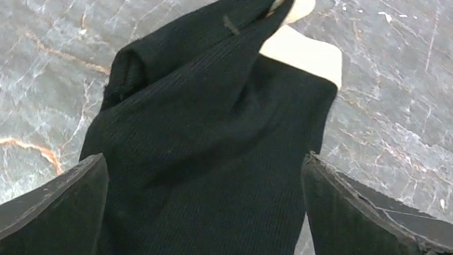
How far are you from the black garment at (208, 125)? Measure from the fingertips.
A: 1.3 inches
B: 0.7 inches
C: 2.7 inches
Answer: C
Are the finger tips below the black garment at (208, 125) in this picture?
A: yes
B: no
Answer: A
